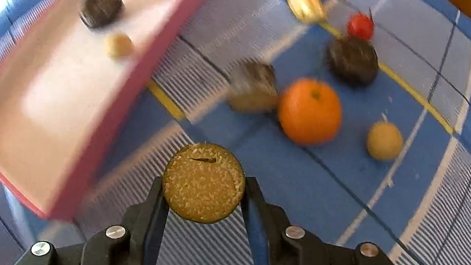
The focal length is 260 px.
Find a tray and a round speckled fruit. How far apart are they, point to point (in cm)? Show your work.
Tray: at (144, 75), depth: about 18.9 cm
Round speckled fruit: at (204, 183), depth: about 10.2 cm
Difference across the image: about 7.4 cm
Depth difference = 18.9 - 10.2 = 8.7 cm
Total distance = sqrt(difference across the image^2 + depth difference^2) = sqrt(7.4^2 + 8.7^2) = 11.4 cm
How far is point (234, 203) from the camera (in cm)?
10.0
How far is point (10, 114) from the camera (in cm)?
21.6
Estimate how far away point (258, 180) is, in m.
0.155
